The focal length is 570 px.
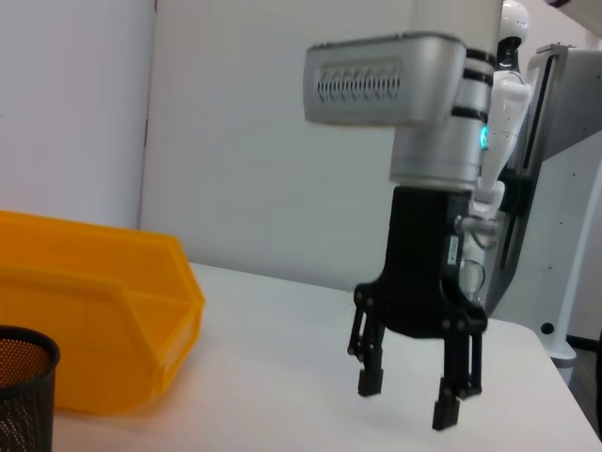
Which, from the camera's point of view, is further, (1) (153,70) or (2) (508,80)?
(2) (508,80)

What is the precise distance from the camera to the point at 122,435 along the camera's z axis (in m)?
0.437

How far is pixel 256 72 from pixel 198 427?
1.776 feet

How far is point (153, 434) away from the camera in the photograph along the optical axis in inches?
17.45

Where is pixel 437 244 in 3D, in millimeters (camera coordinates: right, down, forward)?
(103, 11, 411)

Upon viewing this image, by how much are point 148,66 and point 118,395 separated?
0.559 metres

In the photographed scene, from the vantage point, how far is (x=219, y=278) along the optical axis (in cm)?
80.9

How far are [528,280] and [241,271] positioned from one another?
145.5 centimetres

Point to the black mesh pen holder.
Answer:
(24, 385)

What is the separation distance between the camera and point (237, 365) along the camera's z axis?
0.568 meters

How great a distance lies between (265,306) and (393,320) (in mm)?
317

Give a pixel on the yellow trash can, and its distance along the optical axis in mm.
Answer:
(94,310), 422 mm

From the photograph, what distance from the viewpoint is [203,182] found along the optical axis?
87.3 centimetres

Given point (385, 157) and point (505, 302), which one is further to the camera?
point (505, 302)

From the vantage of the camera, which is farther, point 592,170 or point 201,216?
point 592,170

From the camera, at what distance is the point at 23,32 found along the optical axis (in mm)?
560

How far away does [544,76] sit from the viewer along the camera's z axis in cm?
189.9

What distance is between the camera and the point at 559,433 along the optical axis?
1.731 feet

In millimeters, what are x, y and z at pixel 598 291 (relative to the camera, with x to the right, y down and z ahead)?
(1410, 293, 2687)
